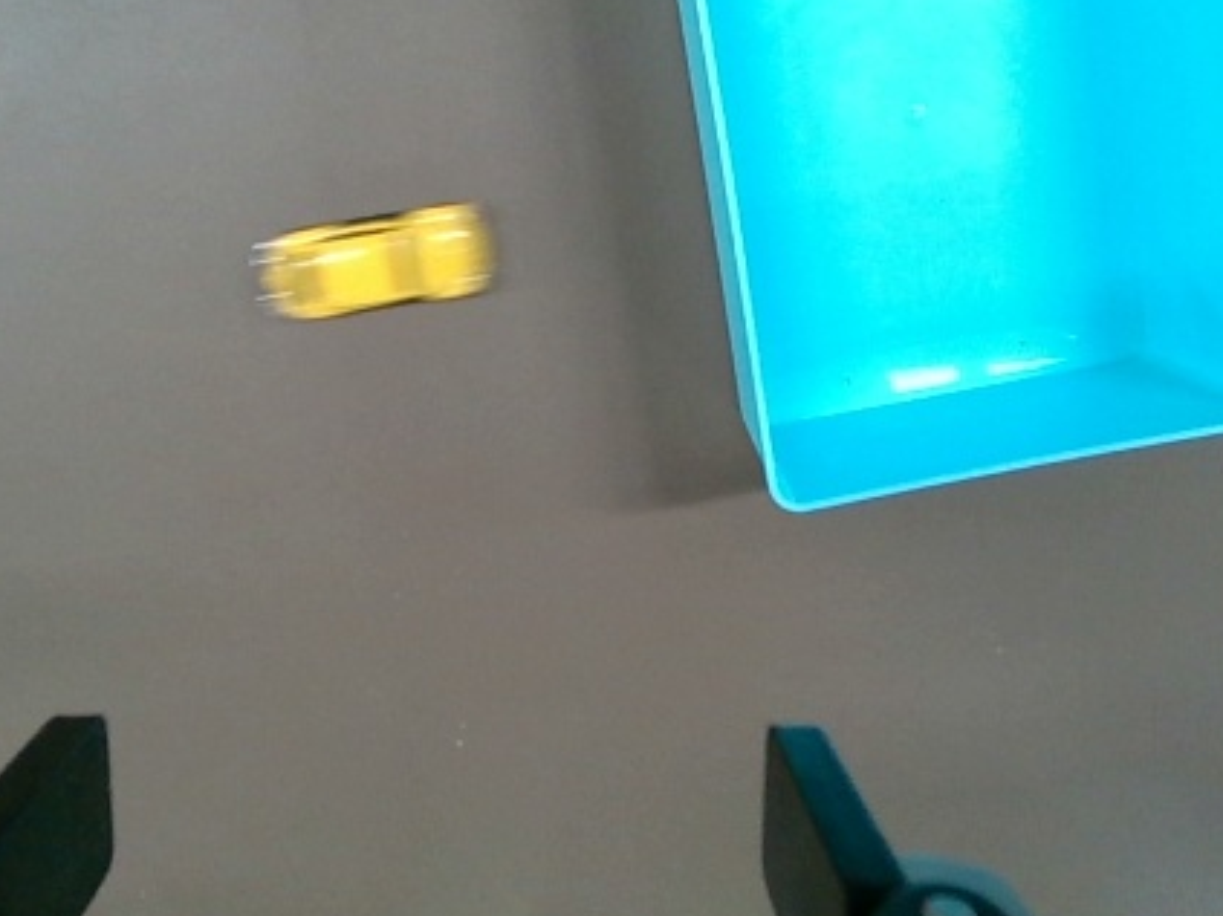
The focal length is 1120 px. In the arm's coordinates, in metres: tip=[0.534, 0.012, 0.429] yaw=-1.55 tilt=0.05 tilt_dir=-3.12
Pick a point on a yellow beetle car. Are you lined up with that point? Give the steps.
Yellow beetle car: pixel (414, 255)
Spot straight below the gripper: (493, 312)
Error right in the image ≈ -0.038 m
Error up in the image ≈ 0.034 m
Image right, in the arm's axes = (cos(yaw), sin(yaw)) = (cos(-1.55), sin(-1.55)) = (0.021, -1.000)
Image up, in the arm's axes = (-sin(yaw), cos(yaw)) = (1.000, 0.021)
Move = error right · image right + error up · image up = -0.038 · (0.021, -1.000) + 0.034 · (1.000, 0.021) = (0.033, 0.039) m
New position = tip + move = (0.534, 0.012) + (0.033, 0.039) = (0.567, 0.051) m
Length of the move = √(0.033² + 0.039²) = 0.051 m
Lined up (within 0.02 m)? 0.051 ≥ 0.02, so no
